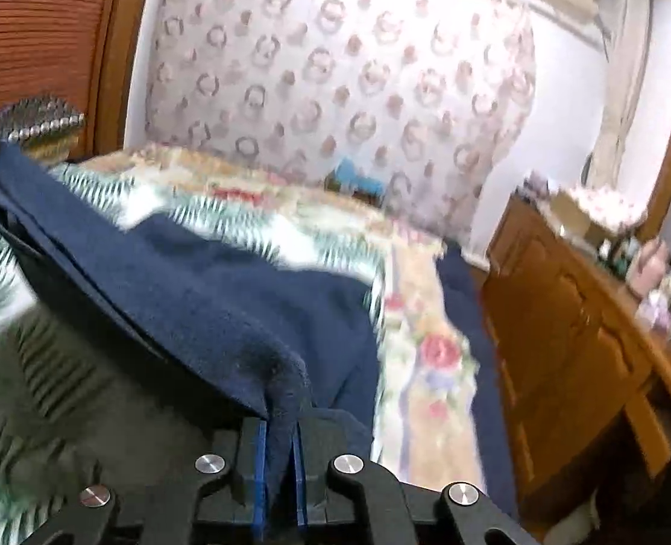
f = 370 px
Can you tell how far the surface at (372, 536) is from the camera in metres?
0.06 meters.
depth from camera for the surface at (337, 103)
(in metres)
1.99 meters.
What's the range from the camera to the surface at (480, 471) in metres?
0.57 meters.
